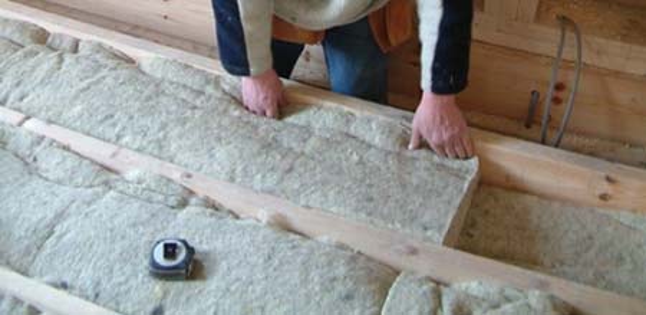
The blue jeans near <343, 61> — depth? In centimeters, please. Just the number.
364.2
